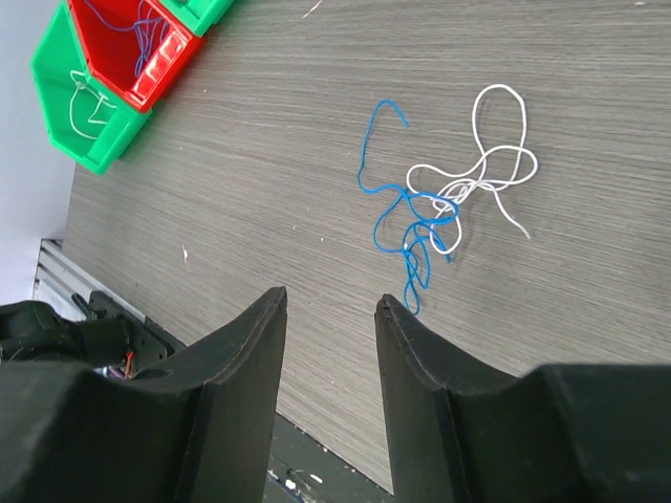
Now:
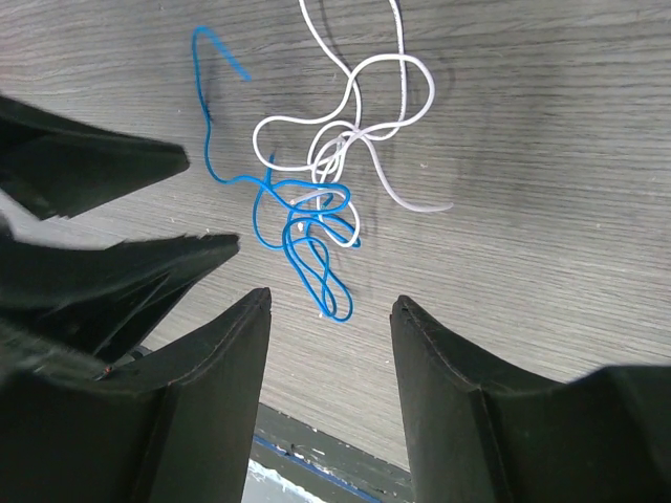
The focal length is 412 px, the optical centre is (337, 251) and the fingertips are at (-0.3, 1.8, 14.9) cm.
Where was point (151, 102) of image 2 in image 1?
[329, 143]
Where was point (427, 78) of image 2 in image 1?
[534, 163]
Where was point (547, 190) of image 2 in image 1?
[591, 244]
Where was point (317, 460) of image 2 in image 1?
[308, 491]
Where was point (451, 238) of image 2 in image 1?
[518, 269]
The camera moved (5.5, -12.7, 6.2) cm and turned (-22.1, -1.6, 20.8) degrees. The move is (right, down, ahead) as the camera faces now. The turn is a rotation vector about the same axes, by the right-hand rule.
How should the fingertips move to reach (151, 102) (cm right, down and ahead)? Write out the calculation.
Match in image 1: (329, 143)
Lens distortion: small
With the camera's turn undone = (329, 143) rotated by (22.1, 1.6, -20.8) degrees = (262, -42)
Shift in y = -42 - 102 = -144 px
Pixels from centre = -42 - 251 = -293 px
Depth = (focal length × move down - pixels from centre × move ahead) / shift = (412 × (-12.7) - (-293) × 6.2) / (-144) = (-5232.4 - (-1816.6)) / (-144) = -3415.8 / (-144) = 23.7 cm
Right of the camera ≈ -10.8 cm
Down from the camera ≈ -8.7 cm
From the fingertips = (right, down, depth) - fingertips = (-10.8, -8.7, 23.7) - (-0.3, 1.8, 14.9) = (-10.5, -10.5, 8.8) cm
Is that point where the fingertips would close? no
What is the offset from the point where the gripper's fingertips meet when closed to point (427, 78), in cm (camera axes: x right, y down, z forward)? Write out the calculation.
Match in image 1: (534, 163)
Lens distortion: small
With the camera's turn undone = (534, 163) rotated by (22.1, 1.6, -20.8) degrees = (506, -118)
Shift in y = -118 - 78 = -196 px
Pixels from centre = -118 - 251 = -369 px
Depth = (focal length × move down - pixels from centre × move ahead) / shift = (412 × (-12.7) - (-369) × 6.2) / (-196) = (-5232.4 - (-2287.8)) / (-196) = -2944.6 / (-196) = 15.0 cm
Right of the camera = (x - centre x) × depth / focal length = (427 - 337) × 15.0 / 412 = 3.3 cm
Down from the camera = (y - centre y) × depth / focal length = (78 - 251) × 15.0 / 412 = -6.3 cm
From the fingertips = (right, down, depth) - fingertips = (3.3, -6.3, 15.0) - (-0.3, 1.8, 14.9) = (3.6, -8.1, 0.1) cm
Is that point where the fingertips would close? no
